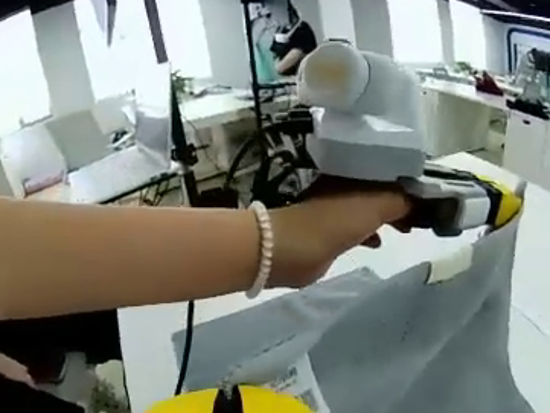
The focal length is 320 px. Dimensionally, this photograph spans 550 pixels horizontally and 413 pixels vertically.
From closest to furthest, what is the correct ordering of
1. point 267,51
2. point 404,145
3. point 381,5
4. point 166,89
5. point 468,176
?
point 404,145 < point 468,176 < point 166,89 < point 267,51 < point 381,5

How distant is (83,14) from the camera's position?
11.406ft

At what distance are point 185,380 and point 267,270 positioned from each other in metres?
0.273

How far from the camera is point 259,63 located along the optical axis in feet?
6.042

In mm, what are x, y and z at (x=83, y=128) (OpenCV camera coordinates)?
(-1300, -584, 1919)

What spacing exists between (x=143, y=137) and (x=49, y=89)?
4227 millimetres

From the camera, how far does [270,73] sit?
185.1 centimetres

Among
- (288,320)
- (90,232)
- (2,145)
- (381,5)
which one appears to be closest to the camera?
(90,232)

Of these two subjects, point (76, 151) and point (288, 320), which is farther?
point (76, 151)

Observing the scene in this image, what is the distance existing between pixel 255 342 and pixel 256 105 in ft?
5.549

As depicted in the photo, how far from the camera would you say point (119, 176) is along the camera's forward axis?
0.726 m

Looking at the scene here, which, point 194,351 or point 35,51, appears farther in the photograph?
point 35,51

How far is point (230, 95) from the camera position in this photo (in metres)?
2.860

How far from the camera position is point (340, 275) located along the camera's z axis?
0.522 meters

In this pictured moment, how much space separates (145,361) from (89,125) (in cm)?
206.4

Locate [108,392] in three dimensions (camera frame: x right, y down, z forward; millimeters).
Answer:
(-567, 652, 885)

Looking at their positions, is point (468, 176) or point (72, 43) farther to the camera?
point (72, 43)

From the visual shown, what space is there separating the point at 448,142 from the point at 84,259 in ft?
12.002

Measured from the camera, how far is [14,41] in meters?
3.051

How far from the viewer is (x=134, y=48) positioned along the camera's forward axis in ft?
12.574

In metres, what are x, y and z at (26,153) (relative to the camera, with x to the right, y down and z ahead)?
(-3.429, -0.883, 3.536)

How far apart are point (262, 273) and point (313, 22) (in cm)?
562.5

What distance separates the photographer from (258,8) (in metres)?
1.737
